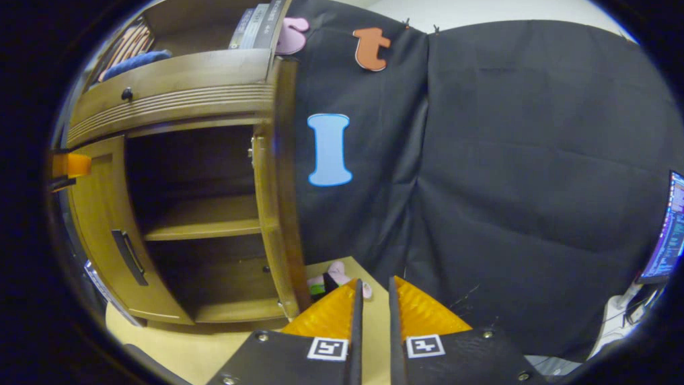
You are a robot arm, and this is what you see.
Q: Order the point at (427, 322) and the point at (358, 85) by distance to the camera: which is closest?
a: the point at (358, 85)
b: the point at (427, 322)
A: b
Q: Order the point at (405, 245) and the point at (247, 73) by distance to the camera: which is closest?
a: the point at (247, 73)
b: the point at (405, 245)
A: a
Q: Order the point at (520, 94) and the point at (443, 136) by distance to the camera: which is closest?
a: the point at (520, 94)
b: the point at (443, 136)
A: a
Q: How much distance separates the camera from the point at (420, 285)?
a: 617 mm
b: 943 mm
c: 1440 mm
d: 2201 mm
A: b
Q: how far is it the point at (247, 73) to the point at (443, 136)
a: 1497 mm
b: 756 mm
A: b
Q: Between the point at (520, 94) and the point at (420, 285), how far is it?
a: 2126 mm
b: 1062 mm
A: b
